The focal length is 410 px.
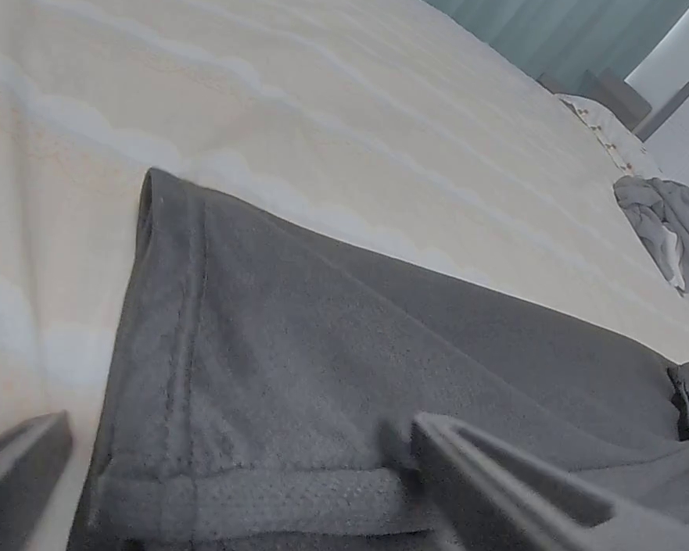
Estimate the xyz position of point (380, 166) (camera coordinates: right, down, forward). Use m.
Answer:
(0.020, -0.057, 0.215)

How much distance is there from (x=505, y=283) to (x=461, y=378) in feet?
0.335

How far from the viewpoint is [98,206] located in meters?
0.102

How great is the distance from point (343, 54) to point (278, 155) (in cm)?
17.4

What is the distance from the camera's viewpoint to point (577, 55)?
1598 millimetres

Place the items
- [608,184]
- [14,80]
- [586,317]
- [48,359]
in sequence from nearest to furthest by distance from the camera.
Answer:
1. [48,359]
2. [14,80]
3. [586,317]
4. [608,184]

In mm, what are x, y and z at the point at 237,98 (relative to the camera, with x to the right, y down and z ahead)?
(-47, -81, 171)

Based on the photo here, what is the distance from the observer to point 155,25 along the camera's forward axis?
16.5 cm

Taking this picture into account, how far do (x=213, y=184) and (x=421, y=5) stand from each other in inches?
40.48

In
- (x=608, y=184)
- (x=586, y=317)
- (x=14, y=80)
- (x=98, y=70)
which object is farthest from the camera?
(x=608, y=184)

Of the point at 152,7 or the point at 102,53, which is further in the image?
the point at 152,7

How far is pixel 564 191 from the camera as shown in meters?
0.457

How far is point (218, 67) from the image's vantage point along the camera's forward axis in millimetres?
176

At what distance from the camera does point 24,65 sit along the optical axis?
0.338 feet

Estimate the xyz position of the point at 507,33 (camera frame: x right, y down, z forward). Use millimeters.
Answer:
(717, -952, 1487)

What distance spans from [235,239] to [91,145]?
0.058 metres

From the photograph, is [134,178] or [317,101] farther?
[317,101]

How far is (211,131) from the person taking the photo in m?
0.148

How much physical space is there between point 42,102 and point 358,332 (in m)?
0.132

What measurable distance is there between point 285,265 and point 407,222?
0.301 ft

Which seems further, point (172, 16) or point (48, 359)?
point (172, 16)

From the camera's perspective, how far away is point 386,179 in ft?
0.691

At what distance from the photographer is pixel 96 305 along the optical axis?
89mm
